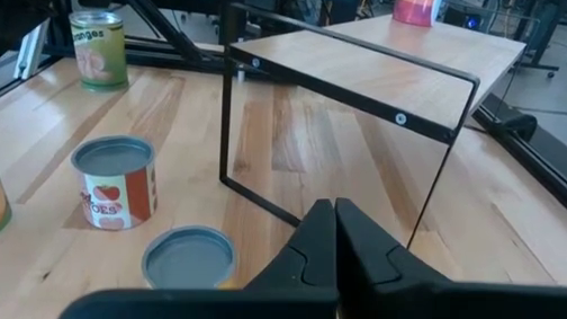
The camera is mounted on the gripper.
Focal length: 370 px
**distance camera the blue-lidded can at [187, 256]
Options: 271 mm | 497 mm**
271 mm

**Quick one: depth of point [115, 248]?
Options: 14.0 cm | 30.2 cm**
30.2 cm

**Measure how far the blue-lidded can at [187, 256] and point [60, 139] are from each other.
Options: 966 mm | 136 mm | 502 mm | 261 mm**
261 mm

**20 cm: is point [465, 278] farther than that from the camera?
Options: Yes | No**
Yes

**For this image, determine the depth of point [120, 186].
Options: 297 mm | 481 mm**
297 mm

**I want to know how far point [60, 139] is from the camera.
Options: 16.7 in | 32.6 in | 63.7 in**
16.7 in

